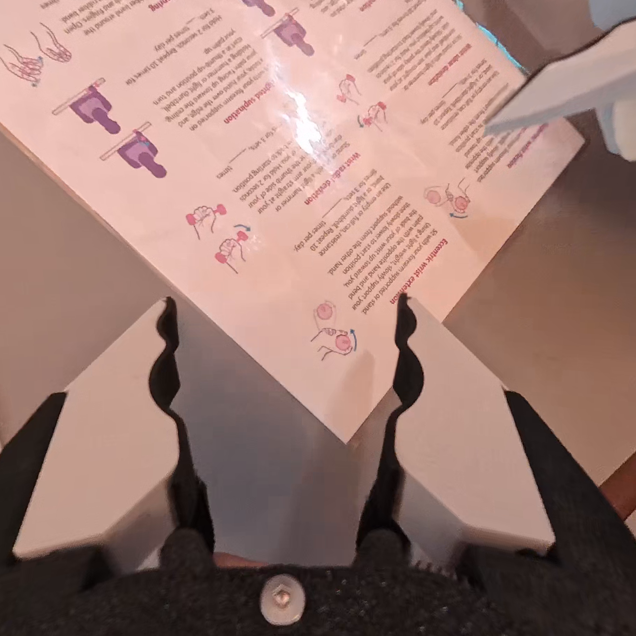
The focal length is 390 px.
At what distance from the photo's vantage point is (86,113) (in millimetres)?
158

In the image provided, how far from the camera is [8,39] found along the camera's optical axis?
0.155m

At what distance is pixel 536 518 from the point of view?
6.5 centimetres

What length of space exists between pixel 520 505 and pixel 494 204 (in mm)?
176

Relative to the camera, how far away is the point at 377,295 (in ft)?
0.590

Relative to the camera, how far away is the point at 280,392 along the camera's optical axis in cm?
15.9

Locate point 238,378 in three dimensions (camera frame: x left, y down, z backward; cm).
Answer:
(3.3, 2.6, -15.5)

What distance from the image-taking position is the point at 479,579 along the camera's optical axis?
58 millimetres

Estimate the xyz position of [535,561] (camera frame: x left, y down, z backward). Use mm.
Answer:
(-32, 37, -59)

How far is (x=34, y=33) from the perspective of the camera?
15.8cm

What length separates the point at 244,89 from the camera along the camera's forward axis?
0.593 feet

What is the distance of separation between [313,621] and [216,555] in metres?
0.112

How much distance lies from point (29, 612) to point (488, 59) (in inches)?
11.22

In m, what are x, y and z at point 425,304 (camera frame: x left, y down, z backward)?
(-0.049, -0.005, -0.186)

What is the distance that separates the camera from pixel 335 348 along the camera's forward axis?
169mm

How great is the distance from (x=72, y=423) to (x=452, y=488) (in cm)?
7.5
